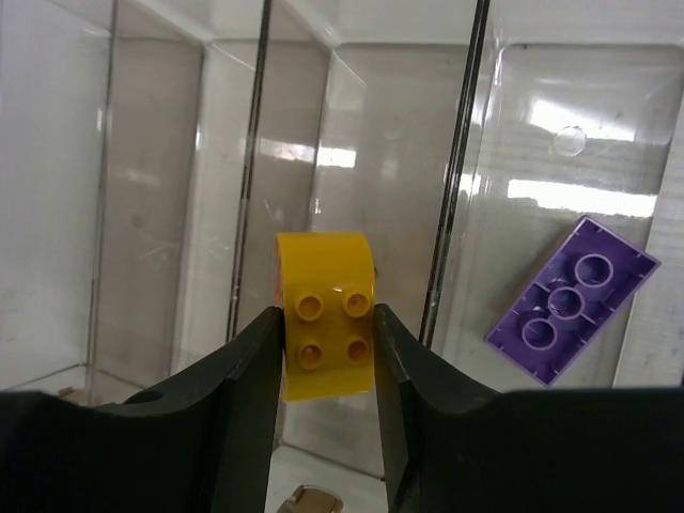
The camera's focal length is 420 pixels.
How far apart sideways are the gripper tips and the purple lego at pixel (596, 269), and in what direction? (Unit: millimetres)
102 mm to the right

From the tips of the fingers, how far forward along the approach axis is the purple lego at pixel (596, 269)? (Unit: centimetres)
Around 1.9 cm

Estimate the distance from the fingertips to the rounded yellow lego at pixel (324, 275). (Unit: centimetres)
Around 1.7 cm

